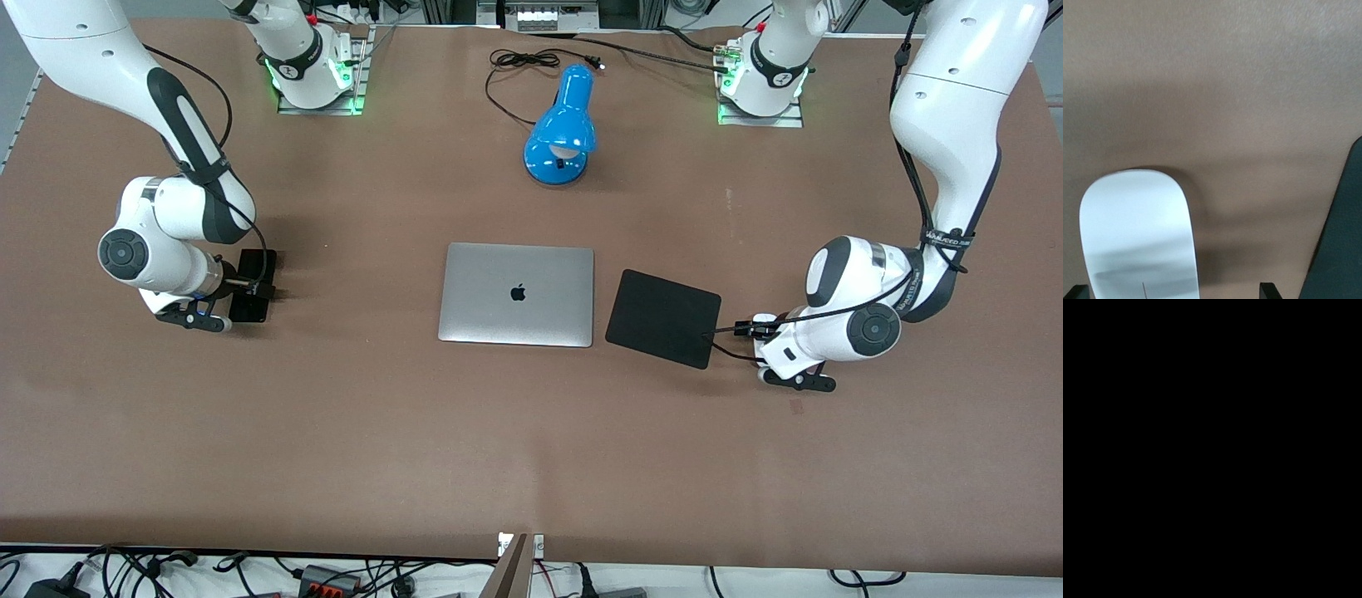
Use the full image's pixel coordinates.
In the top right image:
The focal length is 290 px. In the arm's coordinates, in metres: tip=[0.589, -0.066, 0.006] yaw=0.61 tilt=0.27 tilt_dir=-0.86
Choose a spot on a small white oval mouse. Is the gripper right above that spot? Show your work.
Small white oval mouse: pixel (1141, 252)
Where the gripper would land: (1176, 289)
Gap right in the image ≈ -0.018 m
Gap up in the image ≈ 0.027 m
Image right, in the arm's axes = (cos(yaw), sin(yaw)) = (cos(0.61), sin(0.61)) = (0.820, 0.573)
Image up, in the arm's axes = (-sin(yaw), cos(yaw)) = (-0.573, 0.820)
Move = gap right × image right + gap up × image up = -0.018 × (0.820, 0.573) + 0.027 × (-0.573, 0.820) = (-0.030, 0.012) m
Target = tip + move = (0.589, -0.066) + (-0.030, 0.012) = (0.559, -0.054) m
Distance to move = √((-0.030)² + 0.012²) = 0.032 m
Lined up (within 0.02 m)? 0.032 ≥ 0.02, so no
